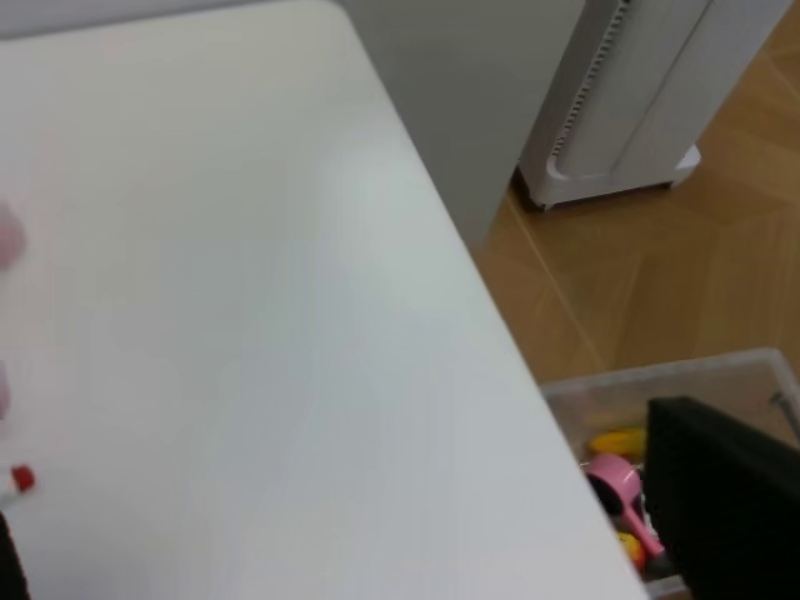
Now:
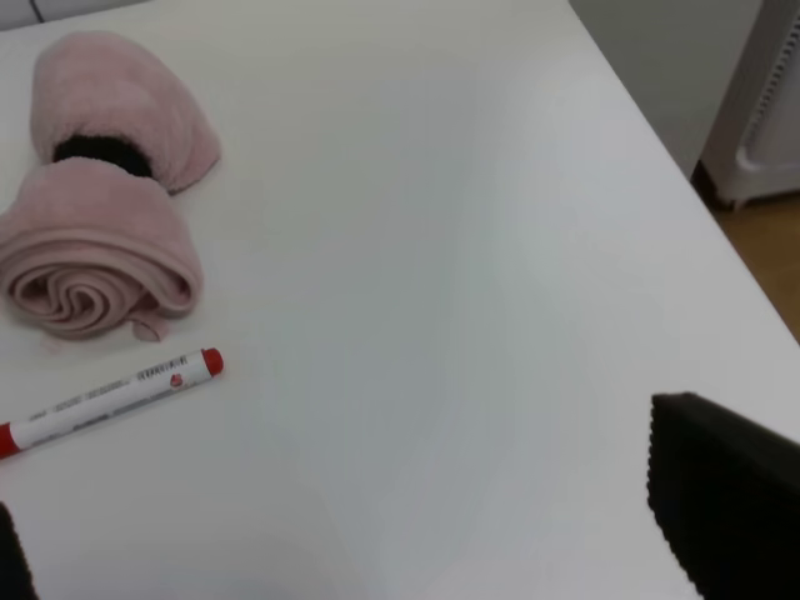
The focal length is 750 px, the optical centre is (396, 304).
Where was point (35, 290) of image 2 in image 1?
out of view
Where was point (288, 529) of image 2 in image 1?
out of view
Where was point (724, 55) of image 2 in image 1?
[533, 94]
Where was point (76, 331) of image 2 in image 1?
out of view
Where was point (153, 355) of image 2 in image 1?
out of view
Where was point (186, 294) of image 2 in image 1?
out of view
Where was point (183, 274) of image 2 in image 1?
out of view
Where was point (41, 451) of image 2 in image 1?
out of view
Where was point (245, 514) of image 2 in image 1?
out of view
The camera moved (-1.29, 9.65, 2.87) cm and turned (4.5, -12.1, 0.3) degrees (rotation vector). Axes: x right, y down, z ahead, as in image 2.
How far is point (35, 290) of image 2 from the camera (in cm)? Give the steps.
Same point in image 1: out of view, so can't triangulate
Estimated depth ≈ 41.1 cm
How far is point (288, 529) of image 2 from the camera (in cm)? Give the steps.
Same point in image 1: out of view, so can't triangulate
Estimated depth ≈ 35.3 cm
